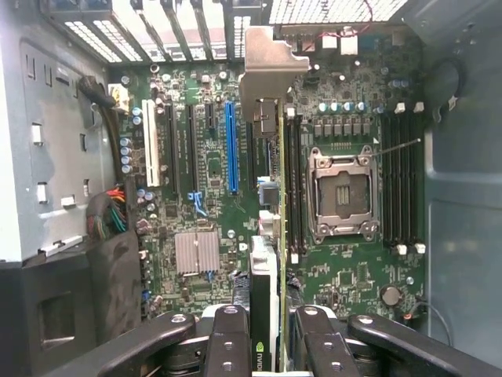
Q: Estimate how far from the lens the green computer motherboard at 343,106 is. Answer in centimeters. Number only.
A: 31.7
